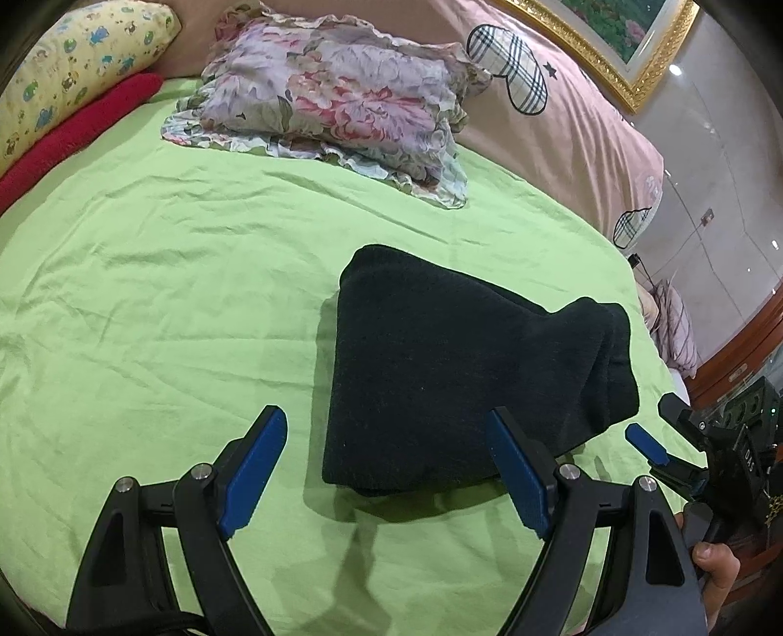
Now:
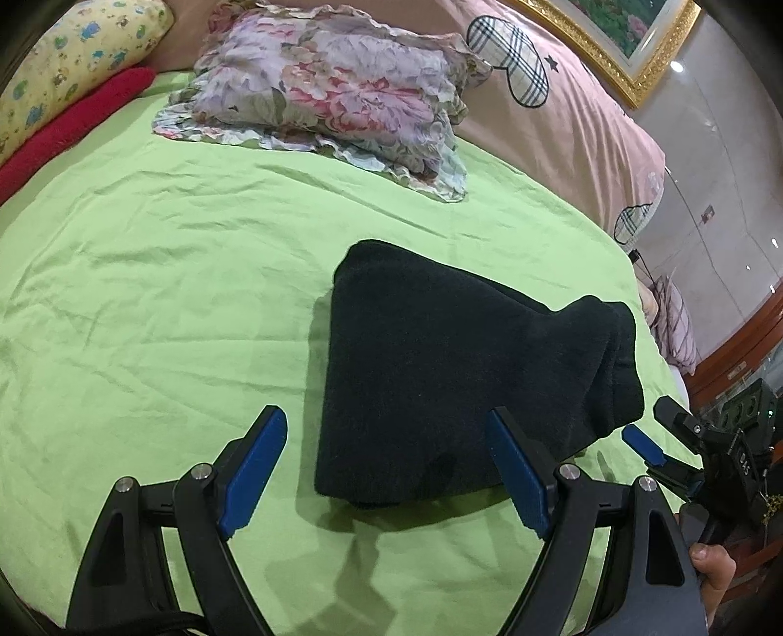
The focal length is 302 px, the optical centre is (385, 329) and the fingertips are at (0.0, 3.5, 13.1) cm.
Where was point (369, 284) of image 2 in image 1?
[373, 286]
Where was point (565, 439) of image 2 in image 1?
[560, 434]
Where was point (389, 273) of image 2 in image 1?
[391, 275]
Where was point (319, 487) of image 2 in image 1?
[327, 475]
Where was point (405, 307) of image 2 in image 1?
[408, 307]
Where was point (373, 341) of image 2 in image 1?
[378, 339]
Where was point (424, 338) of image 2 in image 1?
[425, 336]
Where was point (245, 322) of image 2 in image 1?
[255, 322]
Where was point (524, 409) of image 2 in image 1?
[523, 408]
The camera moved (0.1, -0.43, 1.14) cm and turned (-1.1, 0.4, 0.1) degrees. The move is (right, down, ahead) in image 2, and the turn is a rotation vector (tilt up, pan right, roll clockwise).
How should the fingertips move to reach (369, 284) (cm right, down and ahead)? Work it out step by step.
Same point in image 1: (373, 286)
Lens distortion: small
With the camera's turn undone = (373, 286) rotated by (1.1, -0.4, -0.1) degrees = (371, 280)
Shift in y = 280 − 284 = -4 px, too small to triangulate
Estimated depth ≈ 18.1 cm
Right of the camera = (x − centre x) × depth / focal length = (369 − 385) × 18.1 / 302 = -1.0 cm
Down from the camera = (y − centre y) × depth / focal length = (284 − 329) × 18.1 / 302 = -2.7 cm
Offset = (right, down, depth) − fingertips = (-1.0, -2.7, 18.1) − (0.0, 3.5, 13.1) = (-1.0, -6.2, 5.0) cm
If I closed now, would that point be between the fingertips? no
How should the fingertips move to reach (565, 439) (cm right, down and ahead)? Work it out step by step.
Same point in image 1: (560, 434)
Lens distortion: too large to triangulate
Estimated depth ≈ 15.9 cm
Right of the camera ≈ 11.6 cm
Down from the camera ≈ 7.1 cm
Offset = (right, down, depth) − fingertips = (11.6, 7.1, 15.9) − (0.0, 3.5, 13.1) = (11.6, 3.6, 2.8) cm
If I closed now, would that point be between the fingertips? no
